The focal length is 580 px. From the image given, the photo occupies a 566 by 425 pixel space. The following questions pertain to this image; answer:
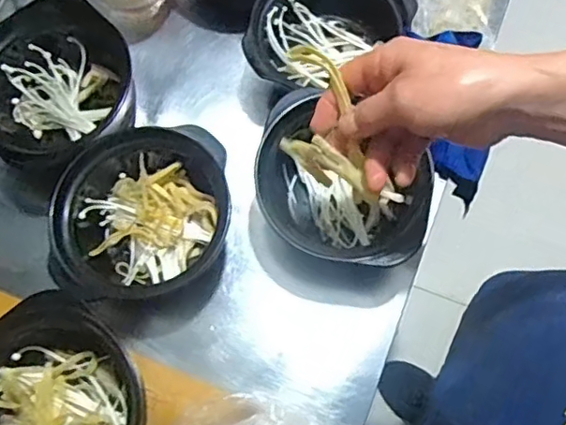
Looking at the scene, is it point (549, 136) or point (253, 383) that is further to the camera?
point (253, 383)

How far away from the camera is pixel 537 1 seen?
180.4 cm

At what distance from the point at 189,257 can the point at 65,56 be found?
0.28 metres

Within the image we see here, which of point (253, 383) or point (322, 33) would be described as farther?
point (322, 33)

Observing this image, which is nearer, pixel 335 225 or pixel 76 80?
pixel 335 225

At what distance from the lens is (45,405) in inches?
20.54

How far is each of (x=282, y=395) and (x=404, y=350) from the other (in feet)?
2.65

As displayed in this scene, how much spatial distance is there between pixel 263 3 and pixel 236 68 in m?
0.10

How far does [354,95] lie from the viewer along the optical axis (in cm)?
43.9

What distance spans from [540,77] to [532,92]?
1.0 centimetres

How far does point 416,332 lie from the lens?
1333mm

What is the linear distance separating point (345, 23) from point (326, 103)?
0.26 metres

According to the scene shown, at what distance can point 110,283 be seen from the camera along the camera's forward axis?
21.78 inches

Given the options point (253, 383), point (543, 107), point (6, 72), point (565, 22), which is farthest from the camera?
point (565, 22)

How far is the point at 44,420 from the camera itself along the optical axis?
0.52m

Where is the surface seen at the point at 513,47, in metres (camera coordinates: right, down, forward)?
(0.750, -0.536, 1.869)

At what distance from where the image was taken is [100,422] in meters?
0.52

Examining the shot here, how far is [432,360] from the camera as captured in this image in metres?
1.31

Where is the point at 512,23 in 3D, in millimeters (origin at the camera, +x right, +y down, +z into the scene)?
(743, -611, 1869)

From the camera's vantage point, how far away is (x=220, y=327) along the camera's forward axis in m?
0.59

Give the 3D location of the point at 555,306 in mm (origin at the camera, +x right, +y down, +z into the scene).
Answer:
(226, 78, 473)

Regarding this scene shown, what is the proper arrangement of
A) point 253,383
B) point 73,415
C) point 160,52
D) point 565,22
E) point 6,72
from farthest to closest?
1. point 565,22
2. point 160,52
3. point 6,72
4. point 253,383
5. point 73,415

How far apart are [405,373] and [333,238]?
810 millimetres
